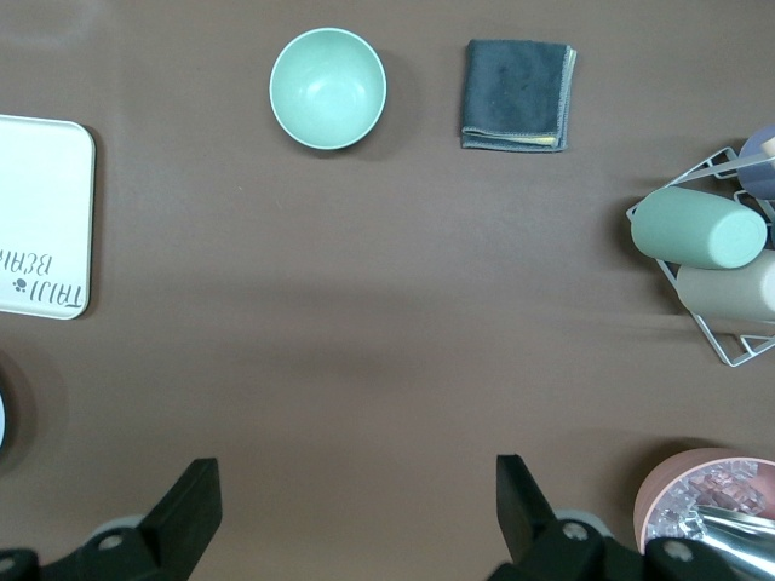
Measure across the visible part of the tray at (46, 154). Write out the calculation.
Actual size ≈ 26.7 cm
Edge pixels: (47, 120), (47, 316)
Size in pixels = 316 − 120 = 196 px
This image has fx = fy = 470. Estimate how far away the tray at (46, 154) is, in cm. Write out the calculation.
Depth = focal length × actual size / size in pixels = 470 × 26.7 / 196 = 64.0 cm
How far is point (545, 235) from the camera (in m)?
0.57
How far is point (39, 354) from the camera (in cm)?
66.1
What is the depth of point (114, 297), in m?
0.64
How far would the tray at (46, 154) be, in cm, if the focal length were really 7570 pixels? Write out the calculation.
Depth = focal length × actual size / size in pixels = 7570 × 26.7 / 196 = 1031.2 cm
